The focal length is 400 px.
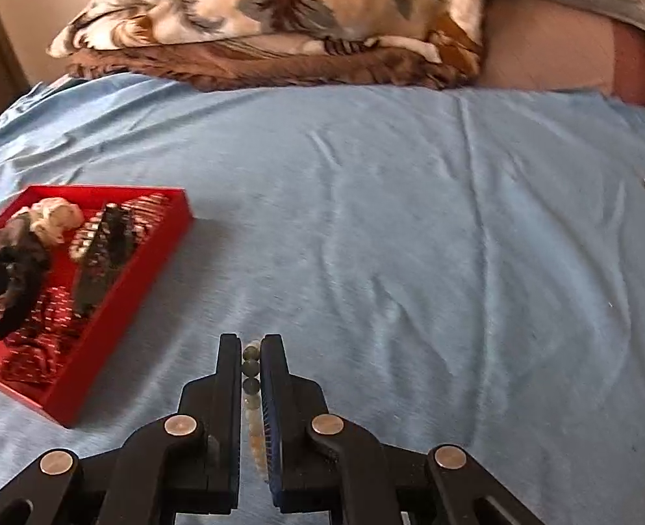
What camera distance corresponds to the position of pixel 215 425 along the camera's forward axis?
3.11 inches

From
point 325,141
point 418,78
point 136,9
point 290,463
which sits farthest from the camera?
point 136,9

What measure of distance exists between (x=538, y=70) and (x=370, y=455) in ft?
2.156

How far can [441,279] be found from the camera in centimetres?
30.7

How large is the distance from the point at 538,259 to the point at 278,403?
0.295 meters

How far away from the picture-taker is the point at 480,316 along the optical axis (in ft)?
0.913

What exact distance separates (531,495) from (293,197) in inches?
12.86

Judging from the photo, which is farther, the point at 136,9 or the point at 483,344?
the point at 136,9

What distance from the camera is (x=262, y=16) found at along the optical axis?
498 mm

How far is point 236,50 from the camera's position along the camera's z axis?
0.568m

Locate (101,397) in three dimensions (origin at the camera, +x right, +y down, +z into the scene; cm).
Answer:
(-15.3, 10.0, 24.1)

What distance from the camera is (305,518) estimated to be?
0.188m

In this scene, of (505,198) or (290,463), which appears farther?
(505,198)

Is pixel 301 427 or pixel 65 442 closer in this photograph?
pixel 301 427

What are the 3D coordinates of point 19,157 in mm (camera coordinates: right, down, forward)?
(-472, -165, 481)

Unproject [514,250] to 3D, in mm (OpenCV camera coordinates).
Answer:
(168, -8, 317)

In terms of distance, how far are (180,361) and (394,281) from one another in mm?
171

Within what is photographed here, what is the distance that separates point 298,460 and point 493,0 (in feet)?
1.954

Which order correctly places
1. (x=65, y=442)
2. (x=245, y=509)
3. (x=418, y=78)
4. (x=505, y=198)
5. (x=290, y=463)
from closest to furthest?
(x=290, y=463) → (x=245, y=509) → (x=65, y=442) → (x=505, y=198) → (x=418, y=78)

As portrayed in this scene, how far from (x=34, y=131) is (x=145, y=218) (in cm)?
51.5

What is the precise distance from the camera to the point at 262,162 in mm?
435

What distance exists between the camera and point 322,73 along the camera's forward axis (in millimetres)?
568

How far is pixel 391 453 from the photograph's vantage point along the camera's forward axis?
79 mm
